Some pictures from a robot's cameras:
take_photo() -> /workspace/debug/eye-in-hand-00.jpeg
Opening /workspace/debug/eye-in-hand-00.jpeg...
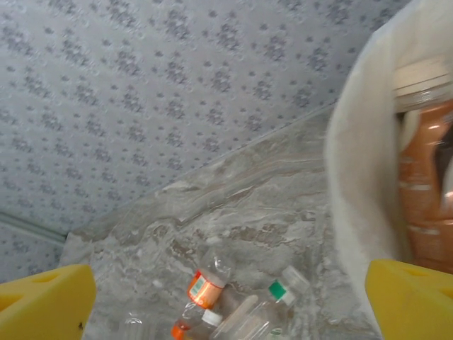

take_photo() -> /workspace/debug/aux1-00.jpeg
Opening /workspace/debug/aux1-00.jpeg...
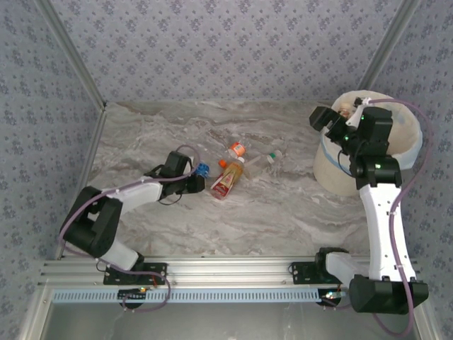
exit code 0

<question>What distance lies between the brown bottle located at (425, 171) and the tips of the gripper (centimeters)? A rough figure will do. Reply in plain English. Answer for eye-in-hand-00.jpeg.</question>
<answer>Estimated at 16 cm.</answer>
